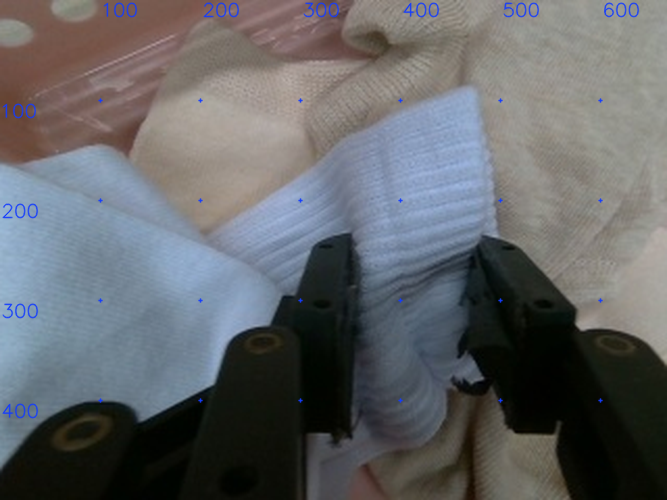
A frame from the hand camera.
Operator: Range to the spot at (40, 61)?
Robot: ~4.5 in
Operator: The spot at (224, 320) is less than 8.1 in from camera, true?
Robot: yep
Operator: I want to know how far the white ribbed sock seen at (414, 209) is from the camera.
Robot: ~3.4 in
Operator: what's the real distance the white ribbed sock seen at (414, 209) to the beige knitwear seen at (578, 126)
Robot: ~1.8 in
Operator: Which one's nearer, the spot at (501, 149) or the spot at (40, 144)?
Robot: the spot at (501, 149)
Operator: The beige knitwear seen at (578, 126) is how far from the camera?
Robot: ~3.9 in
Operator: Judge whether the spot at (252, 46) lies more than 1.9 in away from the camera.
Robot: yep
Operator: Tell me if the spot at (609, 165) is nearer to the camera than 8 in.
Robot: yep
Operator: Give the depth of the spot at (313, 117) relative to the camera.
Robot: ~4.6 in
